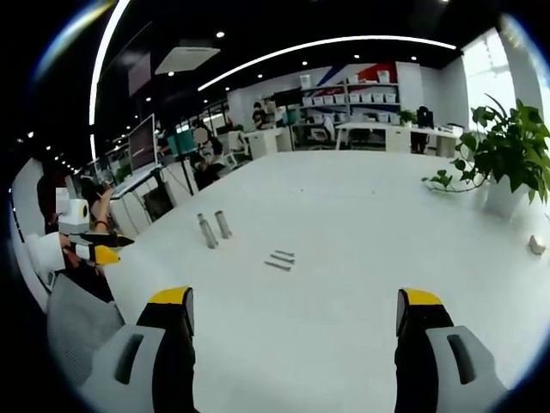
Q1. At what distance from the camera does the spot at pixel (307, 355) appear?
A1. 6.5 inches from the camera.

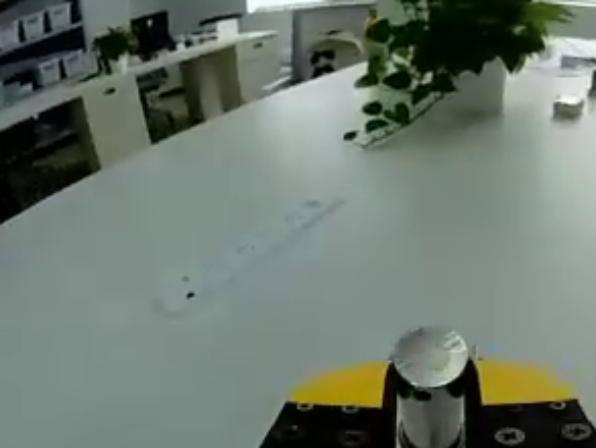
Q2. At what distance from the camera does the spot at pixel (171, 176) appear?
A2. 32.4 inches from the camera.

